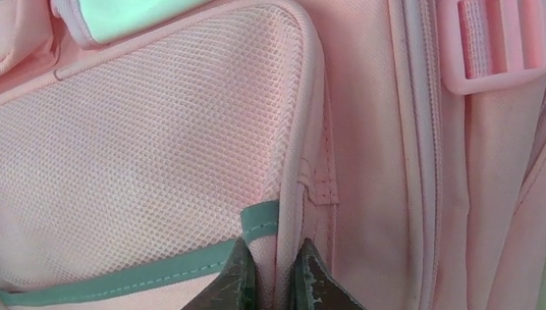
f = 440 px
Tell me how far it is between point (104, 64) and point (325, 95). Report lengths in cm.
approx. 8.6 centimetres
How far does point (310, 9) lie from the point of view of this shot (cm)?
approx. 15.9 centimetres
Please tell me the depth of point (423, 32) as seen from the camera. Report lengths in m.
approx. 0.146 metres
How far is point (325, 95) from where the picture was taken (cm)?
approx. 15.1 centimetres
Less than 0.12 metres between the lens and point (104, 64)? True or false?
false
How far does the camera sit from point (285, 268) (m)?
approx. 0.116 metres
